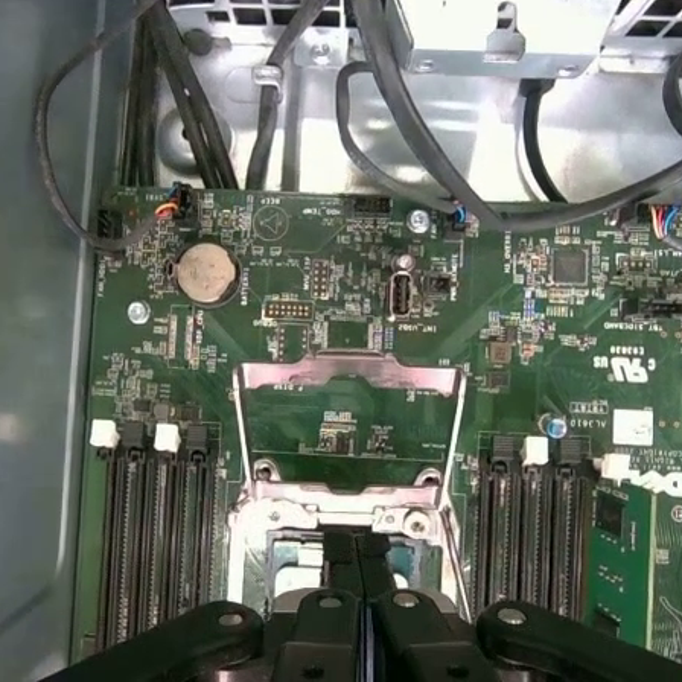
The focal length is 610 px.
Q: How wide does the coin battery @ x=204, y=273 measure?
A: 2 cm
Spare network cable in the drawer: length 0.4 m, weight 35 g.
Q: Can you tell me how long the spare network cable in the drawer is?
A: 0.4 m
Q: Please tell me the depth of the coin battery @ x=204, y=273 as seen from the camera.
A: 20 cm
Q: how far is it the coin battery @ x=204, y=273 to the green motherboard @ x=568, y=347
A: 12 cm
Q: Range to the green motherboard @ x=568, y=347?
A: 20 cm
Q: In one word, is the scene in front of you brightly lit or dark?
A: Bright
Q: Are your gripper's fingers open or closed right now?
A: Closed together
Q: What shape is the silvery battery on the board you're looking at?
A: It is a round, flat disc.
